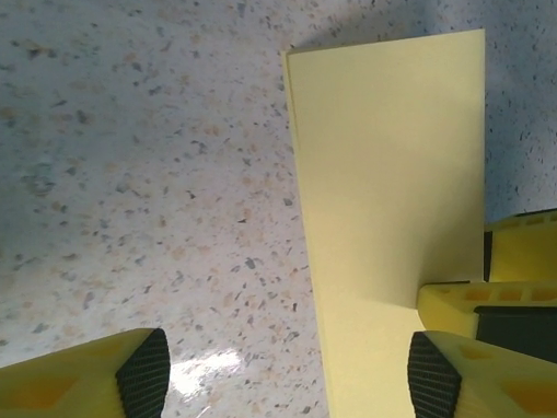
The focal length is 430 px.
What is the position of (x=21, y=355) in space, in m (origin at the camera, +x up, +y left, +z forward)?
(-0.039, 0.069, 0.116)

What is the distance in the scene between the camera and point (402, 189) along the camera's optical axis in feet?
0.58

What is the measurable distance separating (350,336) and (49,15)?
159mm

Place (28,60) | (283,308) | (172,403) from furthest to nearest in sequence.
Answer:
(283,308) > (172,403) > (28,60)

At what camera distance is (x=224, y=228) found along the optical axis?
0.14 metres

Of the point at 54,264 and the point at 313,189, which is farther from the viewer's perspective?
the point at 313,189

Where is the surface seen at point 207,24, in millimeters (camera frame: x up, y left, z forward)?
(57, 22, 131)

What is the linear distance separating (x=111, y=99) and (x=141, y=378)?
0.08 meters

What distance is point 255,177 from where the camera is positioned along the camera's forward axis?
149mm

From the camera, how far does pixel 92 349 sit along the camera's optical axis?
0.260 feet

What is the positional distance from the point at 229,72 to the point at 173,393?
0.11 meters

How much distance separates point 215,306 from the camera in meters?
0.15

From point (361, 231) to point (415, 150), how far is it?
41mm

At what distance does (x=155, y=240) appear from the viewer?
13.2 centimetres

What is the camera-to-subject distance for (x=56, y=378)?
0.07 metres

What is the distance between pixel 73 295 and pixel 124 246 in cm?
1.9

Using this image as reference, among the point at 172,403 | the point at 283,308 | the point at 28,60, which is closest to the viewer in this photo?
the point at 28,60

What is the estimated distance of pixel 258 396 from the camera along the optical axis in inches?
6.52

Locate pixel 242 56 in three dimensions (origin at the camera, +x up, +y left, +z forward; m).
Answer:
(0.050, 0.012, 0.139)

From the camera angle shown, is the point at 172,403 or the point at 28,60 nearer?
the point at 28,60

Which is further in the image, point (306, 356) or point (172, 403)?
point (306, 356)

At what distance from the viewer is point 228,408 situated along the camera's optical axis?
0.16 m

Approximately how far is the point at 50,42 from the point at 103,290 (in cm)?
6.9
